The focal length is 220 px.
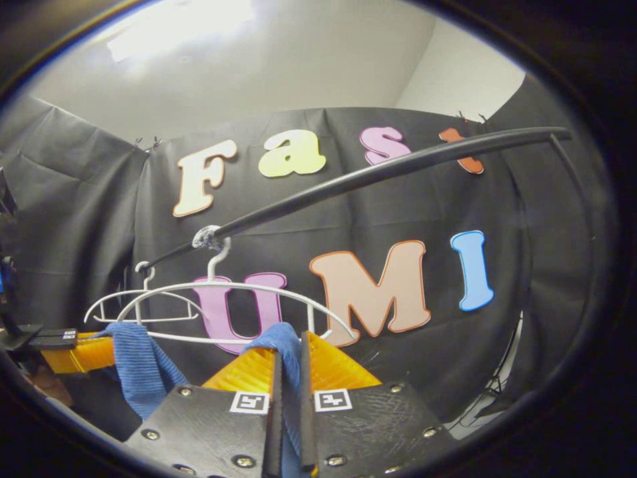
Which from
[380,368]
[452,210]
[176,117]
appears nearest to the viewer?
[380,368]

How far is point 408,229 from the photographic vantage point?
0.62 meters

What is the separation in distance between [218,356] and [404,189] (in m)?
0.86

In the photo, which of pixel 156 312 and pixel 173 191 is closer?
pixel 156 312

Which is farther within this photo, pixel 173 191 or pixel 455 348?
pixel 173 191

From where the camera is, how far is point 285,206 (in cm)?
22.3

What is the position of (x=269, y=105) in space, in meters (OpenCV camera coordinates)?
(-0.360, -1.271, 1.429)

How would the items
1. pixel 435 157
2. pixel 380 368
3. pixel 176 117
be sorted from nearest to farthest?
pixel 435 157
pixel 380 368
pixel 176 117

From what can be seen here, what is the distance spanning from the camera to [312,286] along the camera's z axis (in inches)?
22.49

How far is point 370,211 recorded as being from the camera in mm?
642

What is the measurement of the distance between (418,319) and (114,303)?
3.257 feet

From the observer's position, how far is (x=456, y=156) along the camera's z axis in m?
0.14

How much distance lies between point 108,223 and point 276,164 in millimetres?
674

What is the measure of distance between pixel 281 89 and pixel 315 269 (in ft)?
5.52

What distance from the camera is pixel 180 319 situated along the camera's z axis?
0.52m

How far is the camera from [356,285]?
0.56 metres

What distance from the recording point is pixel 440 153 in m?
0.14

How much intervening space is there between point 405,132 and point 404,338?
2.879 feet

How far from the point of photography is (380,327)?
1.761 feet

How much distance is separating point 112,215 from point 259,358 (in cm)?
82.0

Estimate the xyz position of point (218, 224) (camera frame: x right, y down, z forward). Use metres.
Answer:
(-0.318, -0.055, 0.627)

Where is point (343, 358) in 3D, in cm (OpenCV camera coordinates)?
(1.8, 8.0, 10.9)

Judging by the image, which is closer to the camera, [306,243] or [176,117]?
[306,243]
